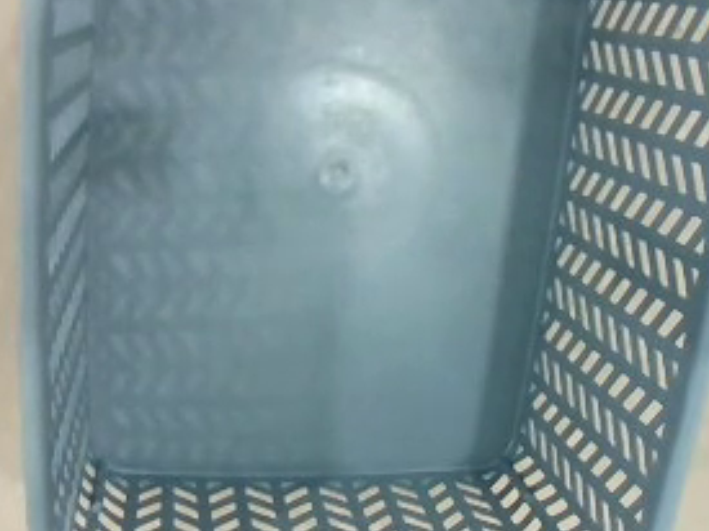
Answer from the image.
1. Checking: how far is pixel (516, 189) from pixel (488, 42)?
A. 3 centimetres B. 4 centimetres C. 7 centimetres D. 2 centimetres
C
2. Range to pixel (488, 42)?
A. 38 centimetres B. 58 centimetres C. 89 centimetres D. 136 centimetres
A
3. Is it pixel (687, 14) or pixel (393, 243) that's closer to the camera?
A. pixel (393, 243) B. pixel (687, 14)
B
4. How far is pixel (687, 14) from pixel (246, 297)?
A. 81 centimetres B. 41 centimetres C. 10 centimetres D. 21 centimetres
D
